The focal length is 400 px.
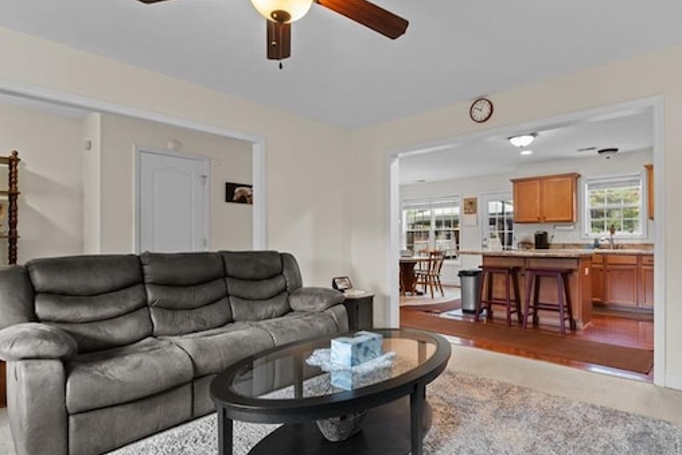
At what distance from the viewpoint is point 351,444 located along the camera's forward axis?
1.75 metres

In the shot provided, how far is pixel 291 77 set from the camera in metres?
3.59

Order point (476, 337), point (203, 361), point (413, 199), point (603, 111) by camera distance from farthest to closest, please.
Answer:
point (413, 199) → point (476, 337) → point (603, 111) → point (203, 361)

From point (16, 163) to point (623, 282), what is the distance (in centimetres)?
790

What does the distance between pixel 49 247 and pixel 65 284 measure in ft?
8.90

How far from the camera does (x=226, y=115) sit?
4.02 m

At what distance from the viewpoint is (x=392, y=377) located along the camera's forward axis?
1.64 m

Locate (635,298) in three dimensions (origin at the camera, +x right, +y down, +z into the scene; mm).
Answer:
(4391, 1051, 5672)

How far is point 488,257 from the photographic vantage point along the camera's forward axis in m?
5.33

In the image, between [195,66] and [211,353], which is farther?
[195,66]

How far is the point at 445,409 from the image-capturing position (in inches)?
94.8

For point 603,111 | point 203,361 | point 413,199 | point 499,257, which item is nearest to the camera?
point 203,361

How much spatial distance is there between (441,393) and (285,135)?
3.13 meters

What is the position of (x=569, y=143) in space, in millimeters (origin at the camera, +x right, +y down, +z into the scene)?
(3315, -1213, 5640)

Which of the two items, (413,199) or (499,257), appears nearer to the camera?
(499,257)

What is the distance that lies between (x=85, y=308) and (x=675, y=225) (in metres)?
4.08

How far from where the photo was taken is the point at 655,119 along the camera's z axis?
2.91 metres

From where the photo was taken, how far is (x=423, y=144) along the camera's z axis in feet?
14.5

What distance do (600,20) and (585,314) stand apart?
11.5 feet

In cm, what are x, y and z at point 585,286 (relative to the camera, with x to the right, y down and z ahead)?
(302, 72, 473)

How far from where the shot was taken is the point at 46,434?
1880 millimetres

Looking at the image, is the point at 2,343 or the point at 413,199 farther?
the point at 413,199

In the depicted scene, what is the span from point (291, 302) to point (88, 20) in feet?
8.09
